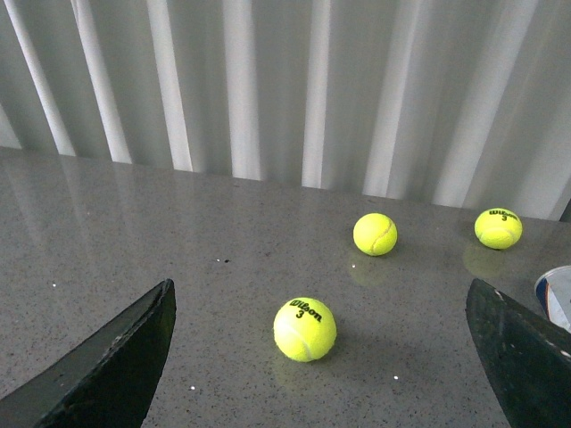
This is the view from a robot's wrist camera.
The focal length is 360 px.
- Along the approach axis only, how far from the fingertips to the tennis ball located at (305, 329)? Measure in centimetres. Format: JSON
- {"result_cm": 17.7}
